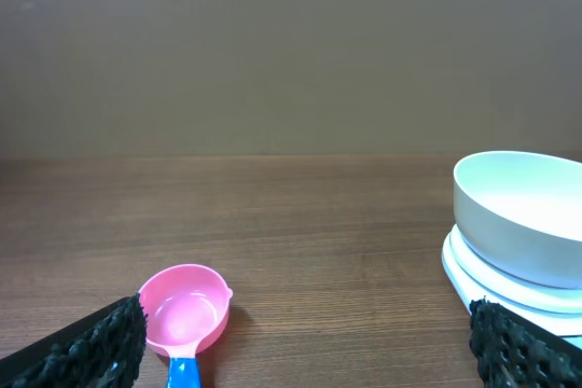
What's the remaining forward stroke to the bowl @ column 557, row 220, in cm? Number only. 24.2
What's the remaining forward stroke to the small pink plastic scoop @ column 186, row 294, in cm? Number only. 16.4
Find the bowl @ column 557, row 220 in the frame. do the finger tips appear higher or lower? lower
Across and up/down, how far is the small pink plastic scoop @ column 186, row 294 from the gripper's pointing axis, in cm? left by 11.2, down by 14.0
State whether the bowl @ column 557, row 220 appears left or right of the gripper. right
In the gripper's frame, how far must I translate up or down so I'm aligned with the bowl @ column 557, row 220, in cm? down by 11.0
